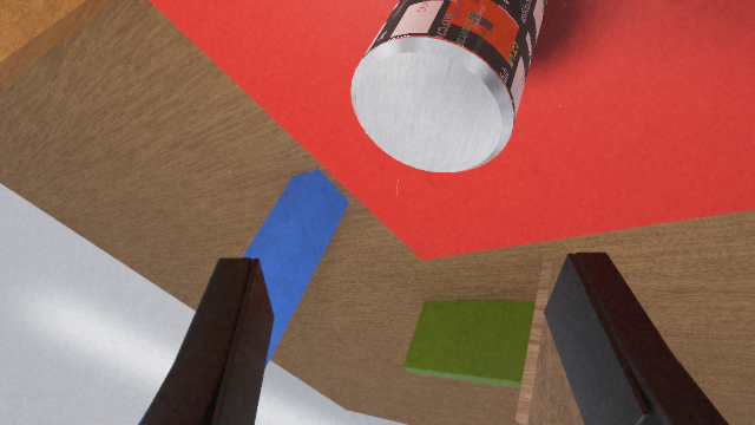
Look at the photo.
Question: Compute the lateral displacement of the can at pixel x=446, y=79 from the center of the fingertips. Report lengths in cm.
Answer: Best guess: 2.0 centimetres right.

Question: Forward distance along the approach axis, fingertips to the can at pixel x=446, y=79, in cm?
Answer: 9.3 centimetres.

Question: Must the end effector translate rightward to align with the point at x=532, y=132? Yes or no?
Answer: yes

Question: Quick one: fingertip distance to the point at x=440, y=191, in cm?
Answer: 29.8 centimetres, roughly.

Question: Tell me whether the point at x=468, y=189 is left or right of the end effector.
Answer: From what I can see, right.

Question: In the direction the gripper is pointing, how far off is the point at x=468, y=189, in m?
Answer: About 0.231 metres, forward only.

